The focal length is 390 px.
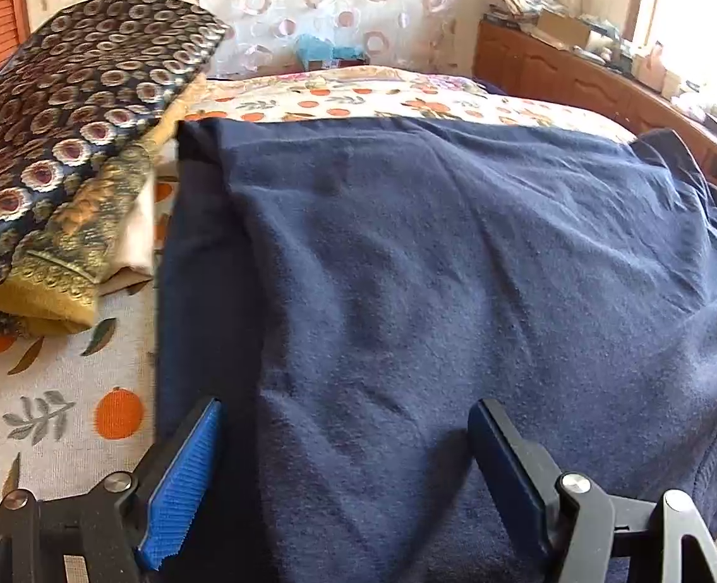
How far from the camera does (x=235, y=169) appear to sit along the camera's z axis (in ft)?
0.607

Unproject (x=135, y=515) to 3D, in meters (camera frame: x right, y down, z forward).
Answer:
(-0.045, 0.045, 0.060)

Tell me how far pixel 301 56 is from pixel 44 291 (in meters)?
1.974

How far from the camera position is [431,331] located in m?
0.137

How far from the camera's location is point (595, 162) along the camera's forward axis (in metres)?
0.268

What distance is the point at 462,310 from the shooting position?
0.147 metres

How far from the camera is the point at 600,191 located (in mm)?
235

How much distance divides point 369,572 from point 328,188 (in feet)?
0.522

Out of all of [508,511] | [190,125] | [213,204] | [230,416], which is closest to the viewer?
[508,511]

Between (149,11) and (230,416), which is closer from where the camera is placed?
(230,416)

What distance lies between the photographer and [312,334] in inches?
5.08

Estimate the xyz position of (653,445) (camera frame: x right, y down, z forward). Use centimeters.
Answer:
(11.5, 5.8, 11.1)

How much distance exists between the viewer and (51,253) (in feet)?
0.384

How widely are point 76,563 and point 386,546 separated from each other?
99mm

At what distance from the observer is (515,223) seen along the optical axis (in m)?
0.182

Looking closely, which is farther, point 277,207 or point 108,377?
point 277,207

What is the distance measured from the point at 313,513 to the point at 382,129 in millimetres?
222

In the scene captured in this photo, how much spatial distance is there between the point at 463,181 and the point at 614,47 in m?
2.015

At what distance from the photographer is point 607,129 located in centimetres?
40.4

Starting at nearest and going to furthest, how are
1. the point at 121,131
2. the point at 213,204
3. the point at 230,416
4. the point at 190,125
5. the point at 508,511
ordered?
the point at 508,511 < the point at 230,416 < the point at 121,131 < the point at 213,204 < the point at 190,125

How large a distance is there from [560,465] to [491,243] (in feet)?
0.335

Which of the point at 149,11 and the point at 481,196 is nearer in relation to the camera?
the point at 481,196

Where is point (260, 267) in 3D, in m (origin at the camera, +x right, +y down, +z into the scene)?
(-0.037, -0.009, 0.147)
